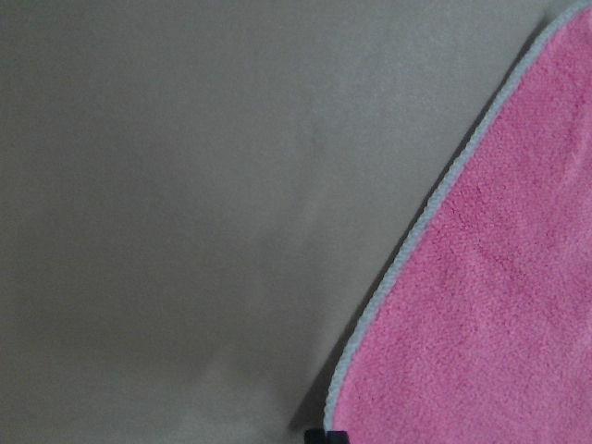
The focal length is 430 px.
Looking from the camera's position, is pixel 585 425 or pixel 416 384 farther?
pixel 585 425

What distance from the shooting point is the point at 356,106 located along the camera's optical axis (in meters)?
0.176

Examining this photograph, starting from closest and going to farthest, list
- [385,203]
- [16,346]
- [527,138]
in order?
[16,346] → [385,203] → [527,138]

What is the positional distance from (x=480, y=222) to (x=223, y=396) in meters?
0.134

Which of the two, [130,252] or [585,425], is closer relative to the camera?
[130,252]

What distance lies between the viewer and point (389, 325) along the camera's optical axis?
0.180m

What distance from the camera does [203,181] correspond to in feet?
0.511

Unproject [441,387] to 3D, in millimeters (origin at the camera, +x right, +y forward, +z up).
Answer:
(63, 186, -71)

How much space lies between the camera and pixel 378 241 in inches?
7.12

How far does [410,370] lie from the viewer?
0.596 feet

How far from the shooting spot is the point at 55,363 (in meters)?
0.141

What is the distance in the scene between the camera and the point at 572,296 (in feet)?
0.704

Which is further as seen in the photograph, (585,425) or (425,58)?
(585,425)

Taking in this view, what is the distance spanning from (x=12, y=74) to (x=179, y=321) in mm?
97

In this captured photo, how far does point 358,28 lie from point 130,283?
0.133 metres

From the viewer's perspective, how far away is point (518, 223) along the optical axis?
0.205 meters

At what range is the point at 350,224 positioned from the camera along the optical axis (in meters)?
0.176

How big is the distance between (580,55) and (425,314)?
0.159m

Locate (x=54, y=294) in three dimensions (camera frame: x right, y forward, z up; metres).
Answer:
(-0.079, 0.140, -0.023)

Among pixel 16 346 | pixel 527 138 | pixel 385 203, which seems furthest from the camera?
pixel 527 138

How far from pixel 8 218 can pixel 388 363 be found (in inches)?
5.89

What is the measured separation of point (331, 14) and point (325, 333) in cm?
12.8

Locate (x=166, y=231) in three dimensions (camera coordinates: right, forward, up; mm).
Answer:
(-46, 152, -3)
